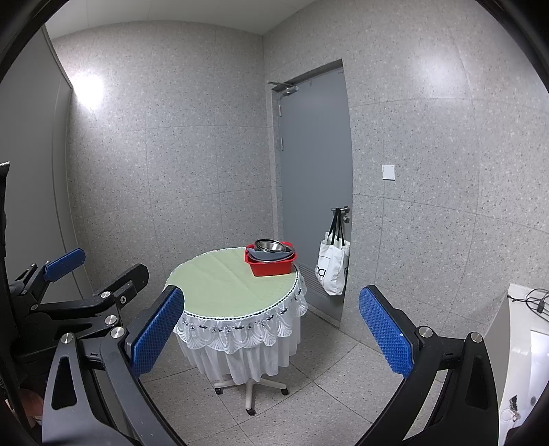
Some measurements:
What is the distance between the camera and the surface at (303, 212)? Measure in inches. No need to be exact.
75 in
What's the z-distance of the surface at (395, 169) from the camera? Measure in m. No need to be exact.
1.01 m
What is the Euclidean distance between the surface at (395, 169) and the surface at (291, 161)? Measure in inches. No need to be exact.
42 in
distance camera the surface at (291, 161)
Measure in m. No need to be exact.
1.90 m
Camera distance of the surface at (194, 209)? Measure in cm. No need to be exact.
170 cm
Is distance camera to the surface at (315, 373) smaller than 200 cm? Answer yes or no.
yes
